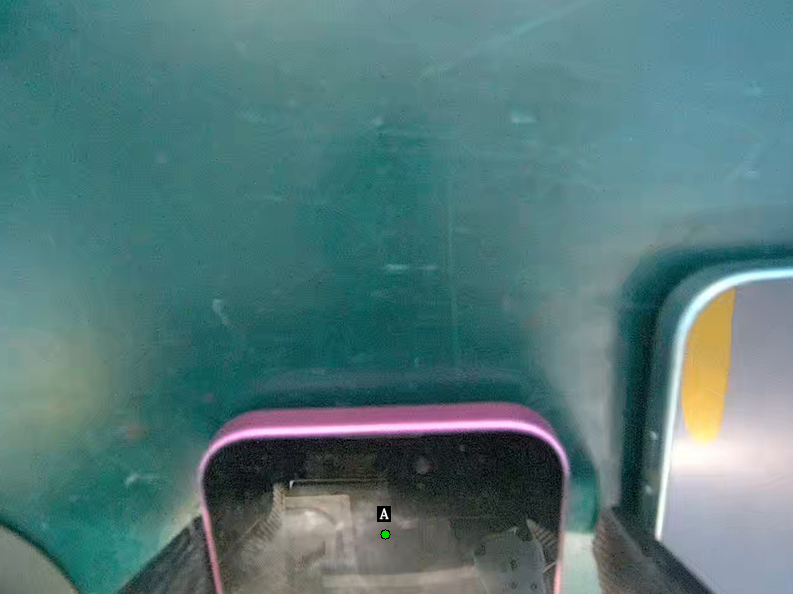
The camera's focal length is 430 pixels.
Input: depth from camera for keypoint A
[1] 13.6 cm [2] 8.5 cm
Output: 2
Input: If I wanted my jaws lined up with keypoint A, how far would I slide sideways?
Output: left 0.2 cm
